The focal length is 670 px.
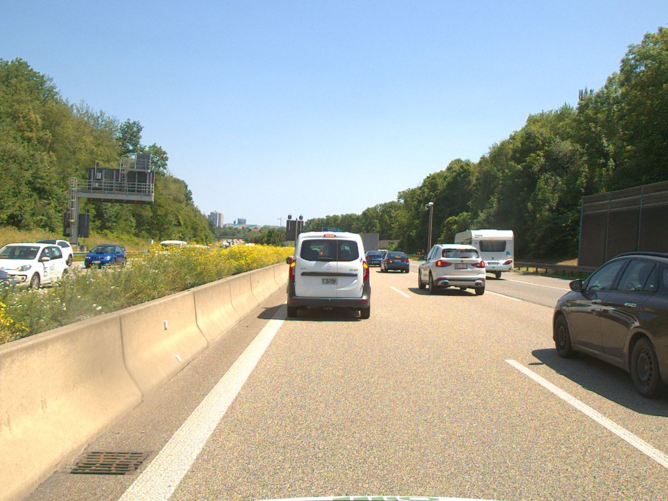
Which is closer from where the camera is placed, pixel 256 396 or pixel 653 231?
pixel 256 396

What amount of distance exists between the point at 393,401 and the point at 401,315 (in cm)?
862

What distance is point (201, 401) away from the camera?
260 inches

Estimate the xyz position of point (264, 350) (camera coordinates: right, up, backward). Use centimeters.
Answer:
(-101, -140, -994)

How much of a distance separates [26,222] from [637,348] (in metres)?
72.0

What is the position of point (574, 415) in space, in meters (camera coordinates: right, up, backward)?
(2.27, -1.48, -6.32)

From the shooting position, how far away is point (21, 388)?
14.3ft

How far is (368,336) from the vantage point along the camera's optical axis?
1175 cm

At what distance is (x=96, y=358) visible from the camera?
5.75m

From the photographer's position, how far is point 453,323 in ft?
45.4

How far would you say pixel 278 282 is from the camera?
946 inches

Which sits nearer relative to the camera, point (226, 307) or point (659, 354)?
point (659, 354)

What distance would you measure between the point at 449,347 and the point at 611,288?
2.75m

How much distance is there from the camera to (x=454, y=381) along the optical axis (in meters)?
7.81

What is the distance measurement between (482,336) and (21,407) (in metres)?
8.79

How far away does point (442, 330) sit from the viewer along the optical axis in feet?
41.5

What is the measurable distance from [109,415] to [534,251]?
6737 centimetres

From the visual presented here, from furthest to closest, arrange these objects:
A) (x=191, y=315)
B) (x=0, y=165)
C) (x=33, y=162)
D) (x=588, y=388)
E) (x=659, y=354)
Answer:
1. (x=33, y=162)
2. (x=0, y=165)
3. (x=191, y=315)
4. (x=588, y=388)
5. (x=659, y=354)

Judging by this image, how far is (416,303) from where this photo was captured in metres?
19.0

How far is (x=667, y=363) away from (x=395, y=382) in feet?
9.28

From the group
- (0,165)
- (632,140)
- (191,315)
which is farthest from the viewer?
(0,165)

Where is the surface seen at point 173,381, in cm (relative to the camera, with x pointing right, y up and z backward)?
(-178, -139, -755)

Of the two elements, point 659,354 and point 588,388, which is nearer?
point 659,354
